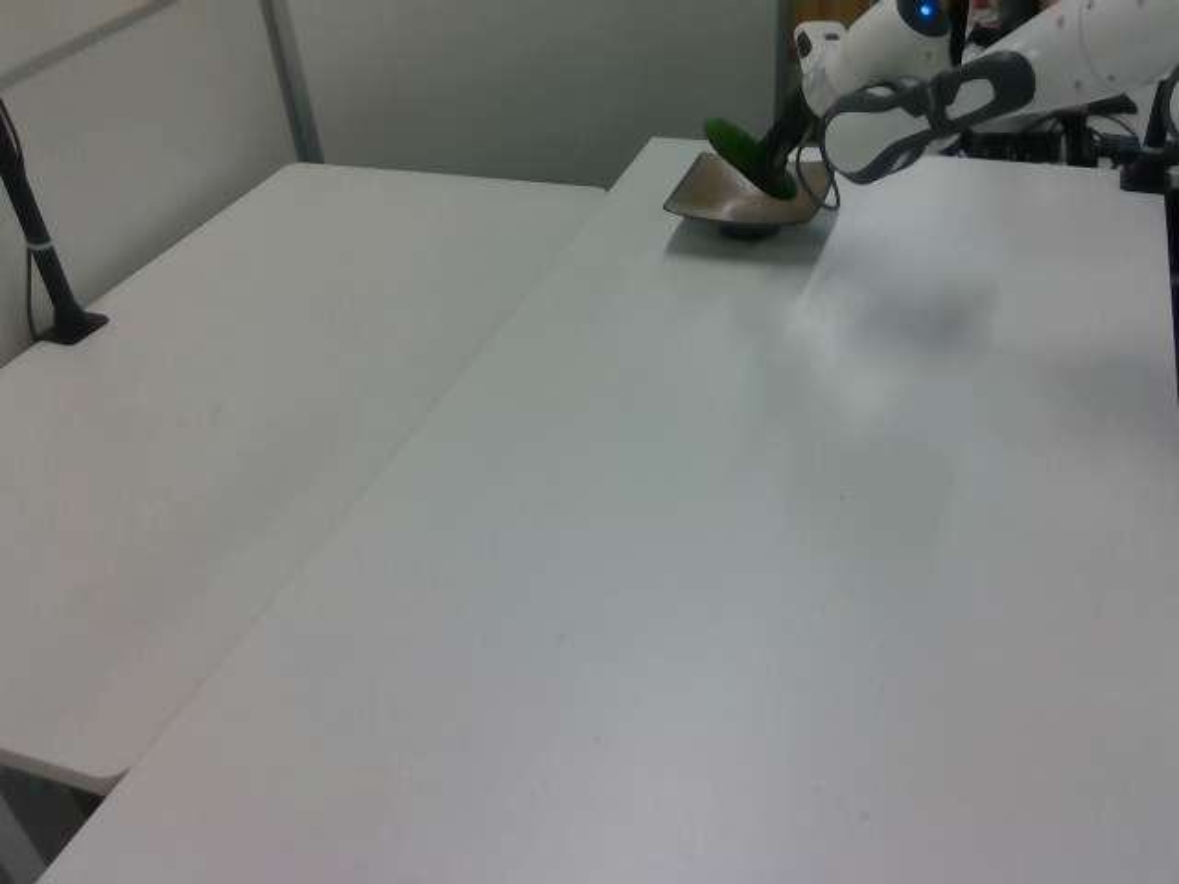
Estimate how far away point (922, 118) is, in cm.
118.4
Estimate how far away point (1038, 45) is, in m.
1.09
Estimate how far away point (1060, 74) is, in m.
1.09
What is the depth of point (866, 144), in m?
1.24
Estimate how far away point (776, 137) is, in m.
1.48
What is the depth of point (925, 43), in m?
1.24
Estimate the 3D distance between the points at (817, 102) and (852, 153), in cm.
15.6
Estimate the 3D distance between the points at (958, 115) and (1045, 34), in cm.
10.8
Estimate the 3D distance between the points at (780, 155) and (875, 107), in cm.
24.5
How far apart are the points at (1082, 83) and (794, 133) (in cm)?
41.5
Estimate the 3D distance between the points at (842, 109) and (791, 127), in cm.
18.8
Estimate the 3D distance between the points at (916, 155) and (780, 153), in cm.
22.4
